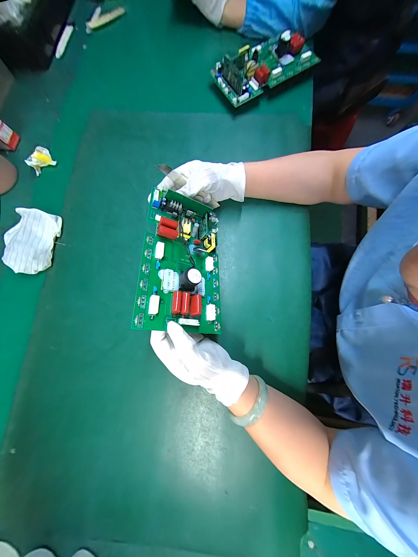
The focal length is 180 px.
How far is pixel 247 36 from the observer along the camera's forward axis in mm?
534

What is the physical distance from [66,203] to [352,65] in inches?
37.85

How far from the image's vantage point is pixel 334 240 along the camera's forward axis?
119.5 centimetres

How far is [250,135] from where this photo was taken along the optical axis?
1.440ft

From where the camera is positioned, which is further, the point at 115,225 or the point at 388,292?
the point at 115,225

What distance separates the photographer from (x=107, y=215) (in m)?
0.384

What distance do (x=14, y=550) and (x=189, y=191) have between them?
0.617m

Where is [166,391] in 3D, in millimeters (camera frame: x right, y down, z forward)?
(-73, 196, 314)

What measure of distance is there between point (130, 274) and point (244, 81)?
48.2 cm

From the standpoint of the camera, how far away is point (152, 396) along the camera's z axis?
1.029 ft

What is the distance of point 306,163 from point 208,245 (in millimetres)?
231

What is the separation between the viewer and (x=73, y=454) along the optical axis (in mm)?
300

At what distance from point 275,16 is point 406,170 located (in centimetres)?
56.4

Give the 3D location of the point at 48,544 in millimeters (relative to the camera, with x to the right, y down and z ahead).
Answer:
(-241, 399, 272)

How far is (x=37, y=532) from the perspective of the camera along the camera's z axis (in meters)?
0.280

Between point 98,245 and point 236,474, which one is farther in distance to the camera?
point 98,245

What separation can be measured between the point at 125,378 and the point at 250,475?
25.2 centimetres

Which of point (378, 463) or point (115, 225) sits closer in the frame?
point (378, 463)

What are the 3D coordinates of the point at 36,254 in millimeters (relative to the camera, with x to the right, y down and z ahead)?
(-333, -46, 351)

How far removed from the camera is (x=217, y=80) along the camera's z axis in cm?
41.5

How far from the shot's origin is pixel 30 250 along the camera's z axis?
13.74 inches
